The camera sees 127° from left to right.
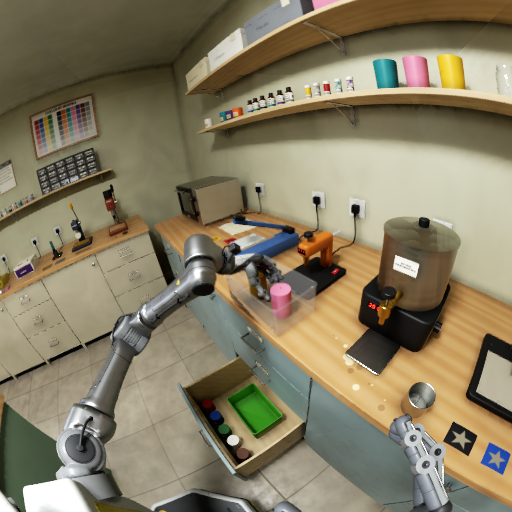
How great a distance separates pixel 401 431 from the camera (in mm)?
122

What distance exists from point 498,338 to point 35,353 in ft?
9.856

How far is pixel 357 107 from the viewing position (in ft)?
2.393

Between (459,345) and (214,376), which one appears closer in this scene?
(459,345)

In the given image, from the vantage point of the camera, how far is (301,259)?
961mm

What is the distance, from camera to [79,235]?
1.574 m

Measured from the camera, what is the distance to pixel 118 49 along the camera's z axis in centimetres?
109.0

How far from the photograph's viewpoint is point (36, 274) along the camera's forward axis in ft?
4.149

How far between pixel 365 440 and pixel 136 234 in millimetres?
1898

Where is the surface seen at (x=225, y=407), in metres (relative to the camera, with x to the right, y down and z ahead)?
(-0.172, 0.852, 1.101)

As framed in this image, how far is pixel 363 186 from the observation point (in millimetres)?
880

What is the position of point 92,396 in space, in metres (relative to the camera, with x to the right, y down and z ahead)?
(-0.363, 0.312, 0.356)

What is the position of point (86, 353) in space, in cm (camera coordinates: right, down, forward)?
(-158.8, 91.3, 162.4)

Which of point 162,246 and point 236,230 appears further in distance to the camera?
point 162,246

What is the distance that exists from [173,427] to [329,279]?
4.139 ft

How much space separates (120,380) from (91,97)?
96.47 inches

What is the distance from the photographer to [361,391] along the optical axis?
0.417 metres

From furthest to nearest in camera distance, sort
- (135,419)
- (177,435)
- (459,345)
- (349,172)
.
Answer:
(135,419), (177,435), (349,172), (459,345)

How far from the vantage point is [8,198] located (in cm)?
126.6

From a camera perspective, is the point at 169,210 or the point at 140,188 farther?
the point at 169,210

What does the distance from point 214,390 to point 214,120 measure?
1.904 m

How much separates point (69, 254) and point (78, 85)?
5.462 feet

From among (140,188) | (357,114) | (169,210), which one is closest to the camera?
(357,114)
